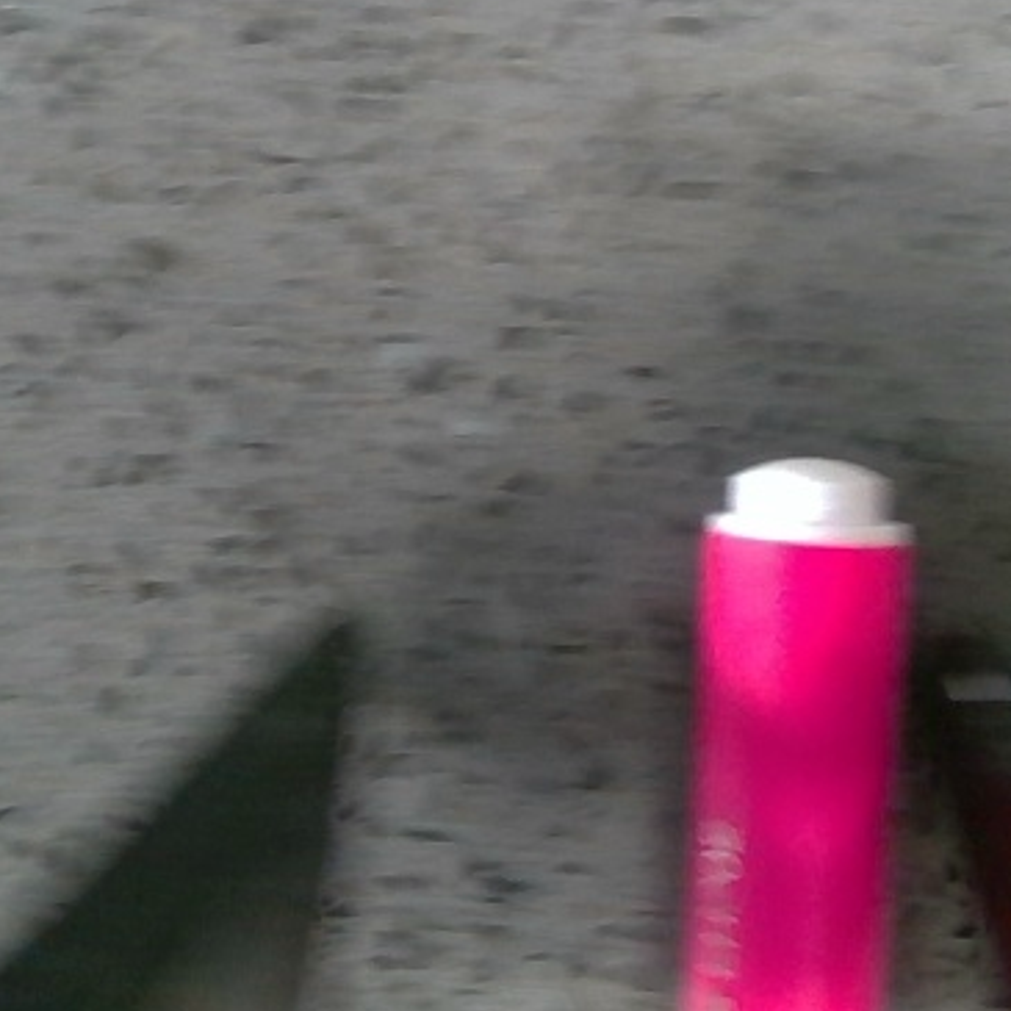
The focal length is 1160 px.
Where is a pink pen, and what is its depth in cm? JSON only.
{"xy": [801, 549], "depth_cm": 8.4}
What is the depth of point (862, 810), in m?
0.085
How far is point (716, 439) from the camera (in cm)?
9.9
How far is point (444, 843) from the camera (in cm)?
10.3
